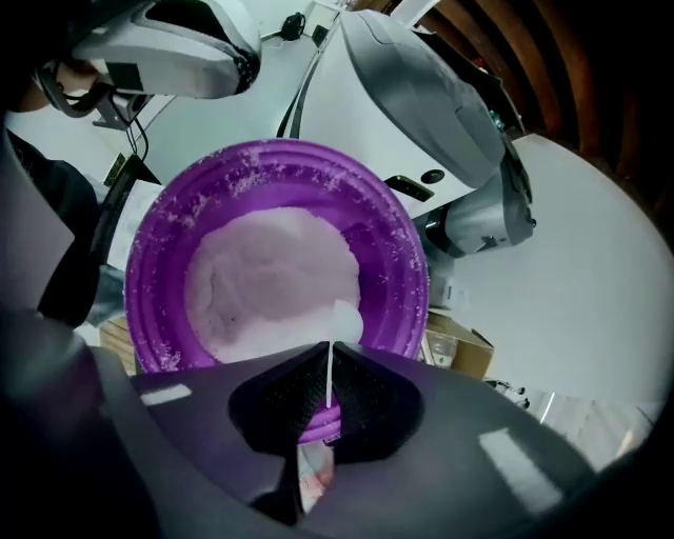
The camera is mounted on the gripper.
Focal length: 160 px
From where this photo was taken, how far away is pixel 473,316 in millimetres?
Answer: 897
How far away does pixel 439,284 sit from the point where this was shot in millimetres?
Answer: 760
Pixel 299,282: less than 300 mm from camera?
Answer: Yes.
